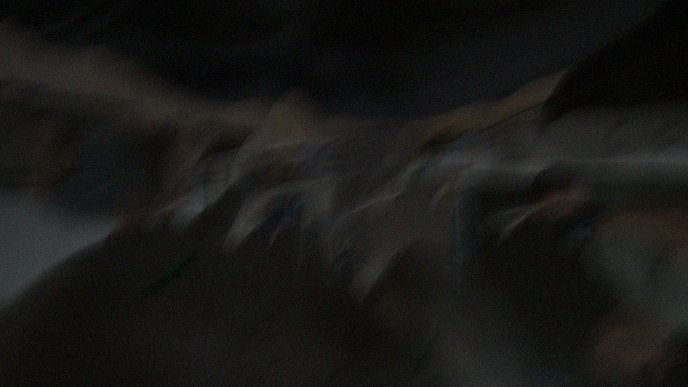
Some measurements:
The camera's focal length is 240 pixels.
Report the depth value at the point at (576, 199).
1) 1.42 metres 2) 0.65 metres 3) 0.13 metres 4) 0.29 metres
1)
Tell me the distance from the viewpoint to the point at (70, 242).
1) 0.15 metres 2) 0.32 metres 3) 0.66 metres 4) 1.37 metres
4)
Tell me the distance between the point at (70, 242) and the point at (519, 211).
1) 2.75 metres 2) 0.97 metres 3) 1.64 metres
1)
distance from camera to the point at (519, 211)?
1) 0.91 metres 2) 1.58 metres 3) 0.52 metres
2)
